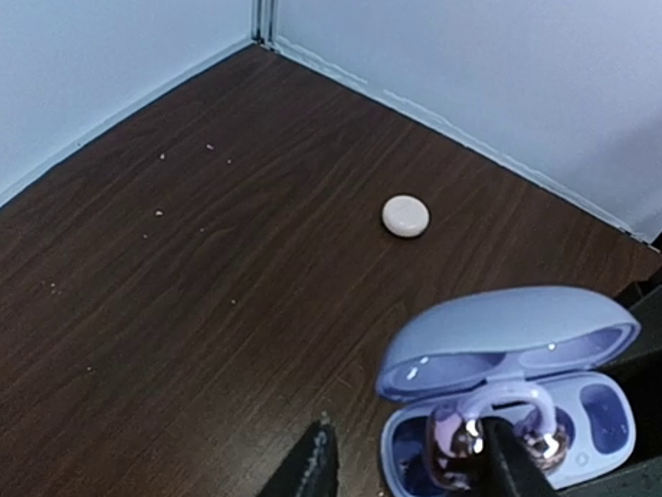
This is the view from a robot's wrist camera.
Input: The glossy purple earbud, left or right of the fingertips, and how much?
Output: 0.3 in to the right
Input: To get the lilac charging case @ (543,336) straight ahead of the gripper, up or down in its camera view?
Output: Up
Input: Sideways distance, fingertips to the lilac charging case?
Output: 1.1 in to the right
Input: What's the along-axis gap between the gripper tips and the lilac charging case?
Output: 0.5 in
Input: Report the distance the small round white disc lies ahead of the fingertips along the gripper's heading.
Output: 15.5 in
